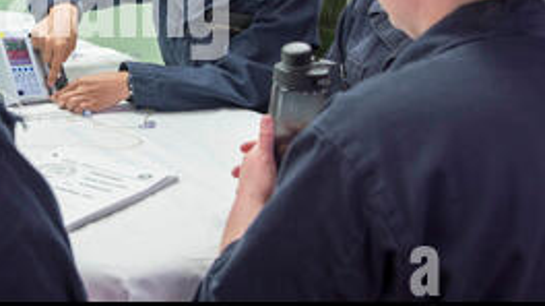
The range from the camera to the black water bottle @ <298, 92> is 1.35 m.
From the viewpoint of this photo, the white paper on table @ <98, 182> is 1.47 m away.
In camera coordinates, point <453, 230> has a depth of 1.04 m.
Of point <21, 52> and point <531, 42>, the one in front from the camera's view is point <531, 42>.
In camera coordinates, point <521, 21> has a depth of 1.10 m.
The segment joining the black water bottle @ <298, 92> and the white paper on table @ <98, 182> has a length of 0.31 m.
